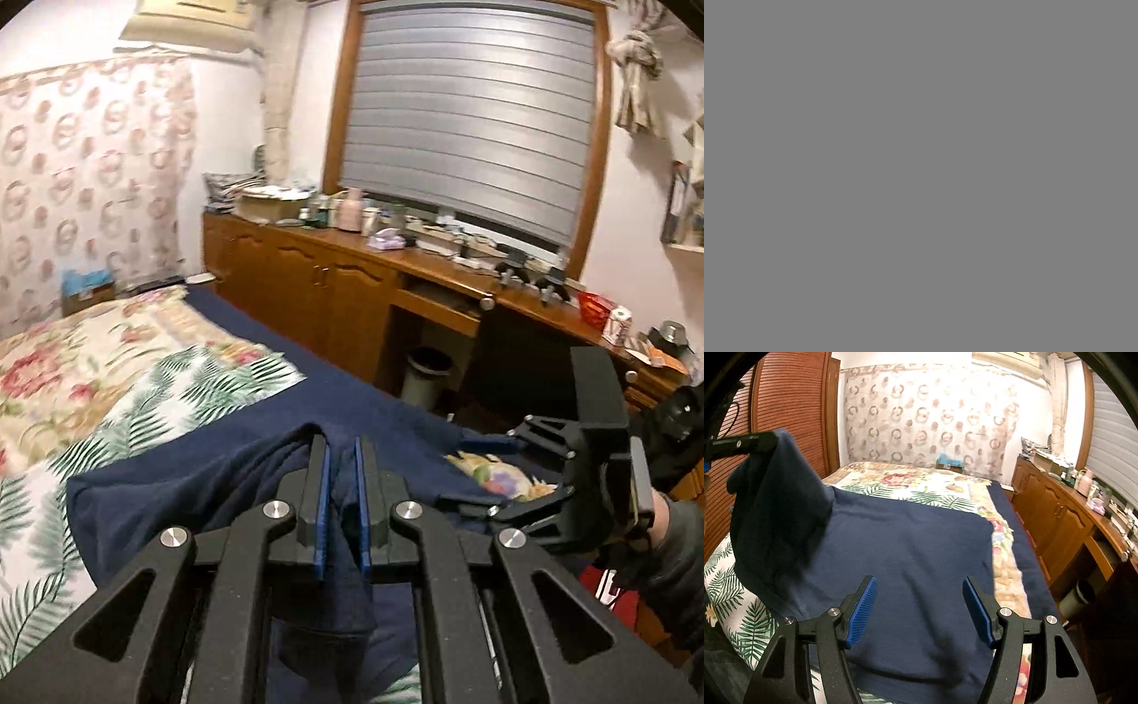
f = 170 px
Depth comparison between the surface at 926,437 and the surface at 817,464: which is farther?
surface at 926,437
Give me the direct distance from the surface at 926,437 to the surface at 1050,488. Use cm. No need to be exact. Number only.
156
Does the surface at 803,419 sit beyond the 50 centimetres mark from the camera? True or false?
true
distance camera the surface at 827,415
Use cm. No need to be exact. Number only.
95
Ranking the surface at 961,433 and the surface at 1050,488 by distance from the camera, which comes out farther?
surface at 961,433
Tell me the distance from the viewpoint to the surface at 1032,415. Use cm. No need to be exact. Number only.
139
